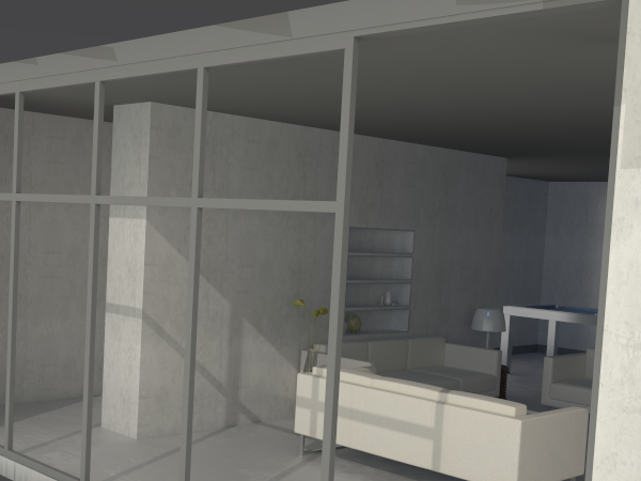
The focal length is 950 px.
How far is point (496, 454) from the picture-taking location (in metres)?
5.63

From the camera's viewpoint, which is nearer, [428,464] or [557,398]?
[428,464]

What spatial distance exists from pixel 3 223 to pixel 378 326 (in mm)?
3627

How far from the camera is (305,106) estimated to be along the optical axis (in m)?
6.77

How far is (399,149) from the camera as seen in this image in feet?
29.5

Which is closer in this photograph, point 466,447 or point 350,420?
point 466,447

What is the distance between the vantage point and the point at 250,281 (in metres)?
7.73

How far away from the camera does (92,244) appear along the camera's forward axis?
5.54 meters

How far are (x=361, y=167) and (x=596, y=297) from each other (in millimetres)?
6093

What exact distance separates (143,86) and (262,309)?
7.85ft

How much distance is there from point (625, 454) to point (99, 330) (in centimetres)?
623

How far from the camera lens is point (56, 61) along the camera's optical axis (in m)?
5.85

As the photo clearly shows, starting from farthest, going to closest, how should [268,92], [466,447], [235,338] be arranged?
[235,338]
[268,92]
[466,447]

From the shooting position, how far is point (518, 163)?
1085cm

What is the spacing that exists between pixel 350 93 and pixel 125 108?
11.4ft

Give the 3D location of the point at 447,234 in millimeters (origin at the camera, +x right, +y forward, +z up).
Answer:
(1271, 9588, 56)

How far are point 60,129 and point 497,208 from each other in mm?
4620

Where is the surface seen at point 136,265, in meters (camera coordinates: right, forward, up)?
(-1.38, 7.04, -0.19)

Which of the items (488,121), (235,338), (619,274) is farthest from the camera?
(235,338)

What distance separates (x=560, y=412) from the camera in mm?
5870

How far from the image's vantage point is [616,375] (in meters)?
3.22

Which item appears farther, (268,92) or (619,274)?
(268,92)

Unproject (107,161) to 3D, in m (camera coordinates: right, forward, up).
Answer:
(-1.94, 8.61, 0.71)
